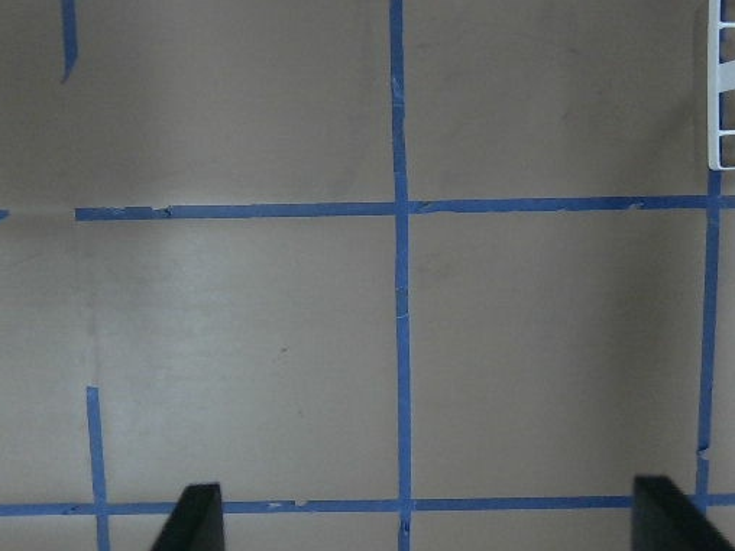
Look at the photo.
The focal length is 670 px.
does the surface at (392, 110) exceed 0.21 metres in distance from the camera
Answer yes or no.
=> yes
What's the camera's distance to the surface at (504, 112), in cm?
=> 49.8 centimetres
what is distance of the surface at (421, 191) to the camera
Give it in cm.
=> 50.9 centimetres
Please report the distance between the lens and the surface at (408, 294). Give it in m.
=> 0.522 metres
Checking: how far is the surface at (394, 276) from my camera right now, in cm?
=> 52.0 centimetres
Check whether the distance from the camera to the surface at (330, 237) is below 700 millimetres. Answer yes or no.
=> yes
